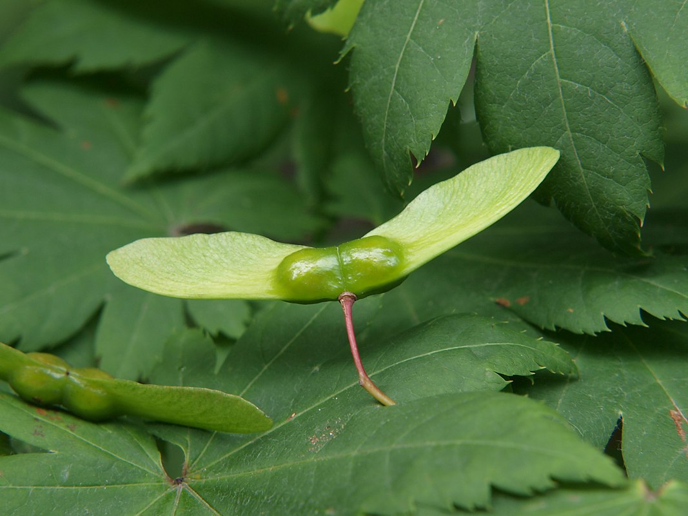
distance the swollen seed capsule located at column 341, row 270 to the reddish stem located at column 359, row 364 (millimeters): 9
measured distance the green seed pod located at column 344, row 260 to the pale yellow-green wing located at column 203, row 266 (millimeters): 14
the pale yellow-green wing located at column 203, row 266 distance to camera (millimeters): 104
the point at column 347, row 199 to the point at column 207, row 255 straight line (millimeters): 53
